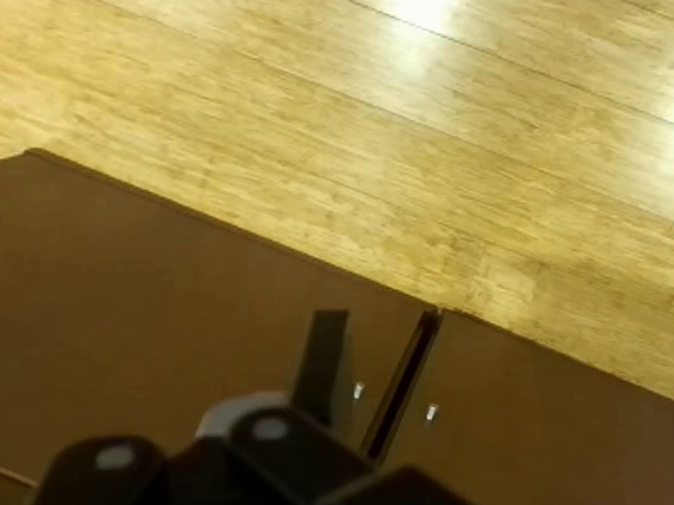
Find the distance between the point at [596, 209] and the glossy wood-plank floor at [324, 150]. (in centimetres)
approx 45.4 centimetres
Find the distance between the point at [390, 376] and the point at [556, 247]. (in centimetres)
approx 41.2 centimetres
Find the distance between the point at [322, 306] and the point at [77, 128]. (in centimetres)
approx 56.3 centimetres
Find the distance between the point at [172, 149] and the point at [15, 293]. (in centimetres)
approx 49.1 centimetres
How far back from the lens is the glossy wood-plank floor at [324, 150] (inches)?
56.5 inches, roughly.
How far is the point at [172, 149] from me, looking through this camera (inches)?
Somewhere near 59.1 inches.
